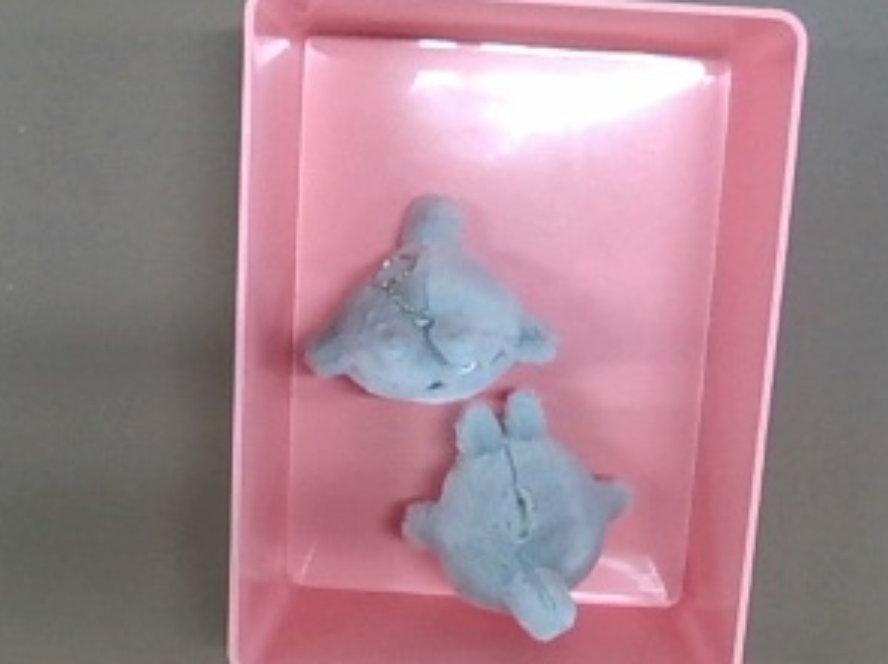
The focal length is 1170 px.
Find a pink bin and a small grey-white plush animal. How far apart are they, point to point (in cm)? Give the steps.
Pink bin: at (614, 140), depth ~ 60.1 cm
Small grey-white plush animal: at (518, 523), depth ~ 56.6 cm
Difference in the image plane ~ 19.9 cm
Depth difference = 60.1 - 56.6 = 3.5 cm
Total distance = sqrt(difference in the image plane**2 + depth difference**2) = sqrt(19.9**2 + 3.5**2) = 20.2 cm
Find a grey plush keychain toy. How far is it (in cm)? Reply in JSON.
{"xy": [433, 327], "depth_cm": 55.2}
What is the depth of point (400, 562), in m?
0.645
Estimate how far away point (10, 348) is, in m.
0.625
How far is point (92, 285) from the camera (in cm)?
61.9
